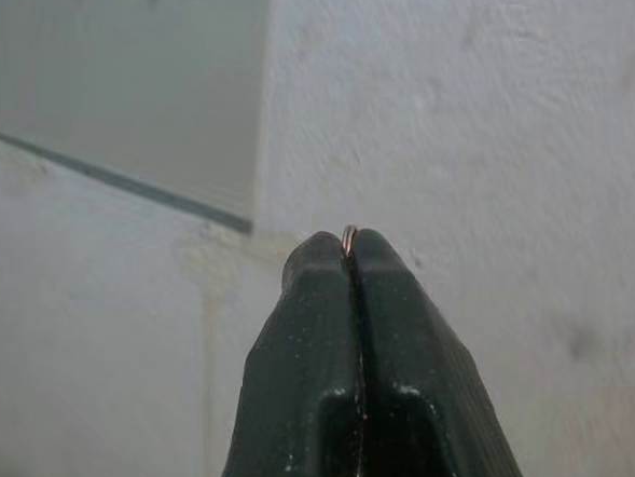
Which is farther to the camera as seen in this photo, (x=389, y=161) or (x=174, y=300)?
(x=174, y=300)

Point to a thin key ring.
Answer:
[346,234]

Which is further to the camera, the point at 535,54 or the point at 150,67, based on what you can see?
the point at 150,67

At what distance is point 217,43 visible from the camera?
0.759ft

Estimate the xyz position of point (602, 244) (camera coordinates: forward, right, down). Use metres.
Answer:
(0.185, 0.119, 0.002)

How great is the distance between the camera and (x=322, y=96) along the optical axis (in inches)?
8.50

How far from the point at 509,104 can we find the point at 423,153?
0.135 ft

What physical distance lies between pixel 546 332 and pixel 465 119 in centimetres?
10.6

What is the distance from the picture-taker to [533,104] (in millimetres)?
179

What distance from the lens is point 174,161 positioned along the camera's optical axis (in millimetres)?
275

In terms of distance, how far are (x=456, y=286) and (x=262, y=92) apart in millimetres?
141

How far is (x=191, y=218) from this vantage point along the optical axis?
0.28m

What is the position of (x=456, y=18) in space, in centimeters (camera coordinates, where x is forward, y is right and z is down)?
(18.1, 5.8, -9.1)

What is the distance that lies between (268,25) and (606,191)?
170 mm

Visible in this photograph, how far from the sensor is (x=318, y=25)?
0.675 feet

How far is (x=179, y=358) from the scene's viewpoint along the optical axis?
1.107 ft

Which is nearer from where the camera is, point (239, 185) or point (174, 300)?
point (239, 185)

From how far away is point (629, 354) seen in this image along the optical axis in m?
0.19
